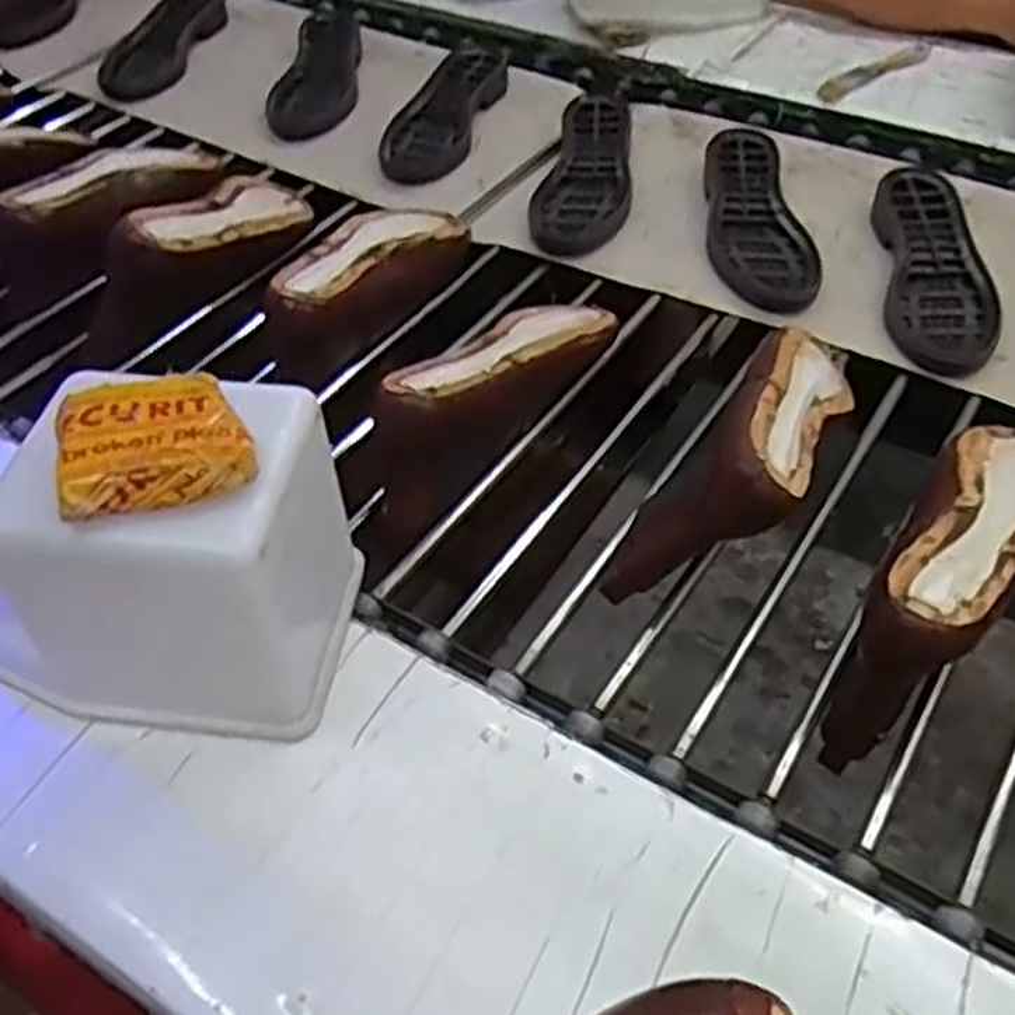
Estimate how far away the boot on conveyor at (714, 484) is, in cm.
71.5
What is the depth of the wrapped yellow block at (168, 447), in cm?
49.6
